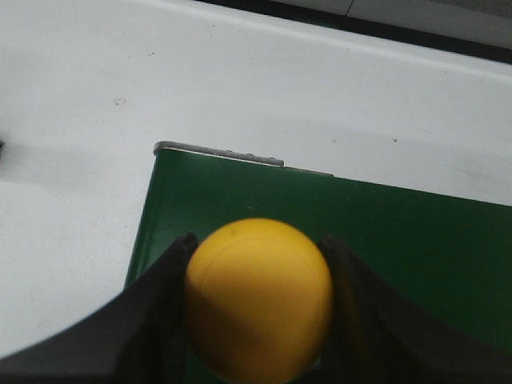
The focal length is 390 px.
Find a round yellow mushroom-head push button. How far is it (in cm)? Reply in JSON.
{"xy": [258, 308], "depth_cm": 9.3}
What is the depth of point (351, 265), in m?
0.094
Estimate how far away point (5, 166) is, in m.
0.296
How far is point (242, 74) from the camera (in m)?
0.352
